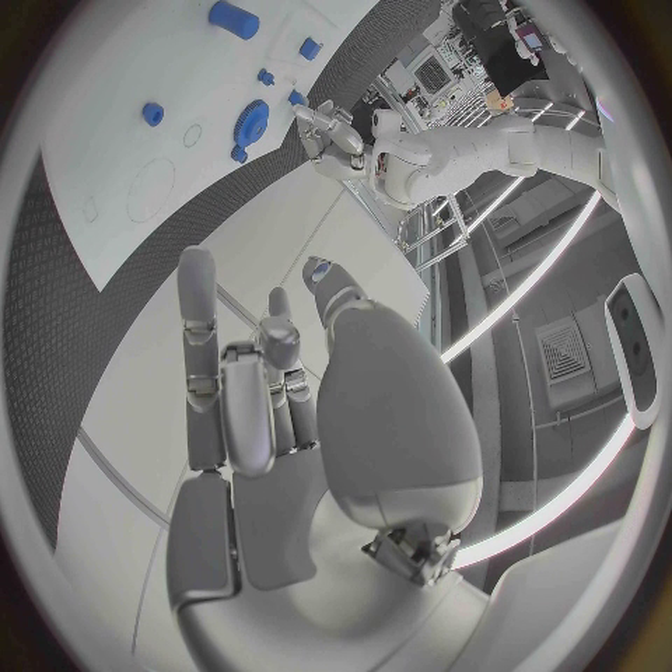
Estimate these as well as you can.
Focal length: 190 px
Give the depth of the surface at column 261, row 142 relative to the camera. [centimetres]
About 26.6 cm.
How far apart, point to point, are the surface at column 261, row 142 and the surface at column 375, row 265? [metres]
Around 1.379 m, point to point.
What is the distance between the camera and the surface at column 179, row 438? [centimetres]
Around 96.3 cm.
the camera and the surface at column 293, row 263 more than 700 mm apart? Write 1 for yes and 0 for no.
1
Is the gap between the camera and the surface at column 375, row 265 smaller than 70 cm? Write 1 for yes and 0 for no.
0
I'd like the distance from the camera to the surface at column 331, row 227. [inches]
The camera is 56.4 in from the surface at column 331, row 227.
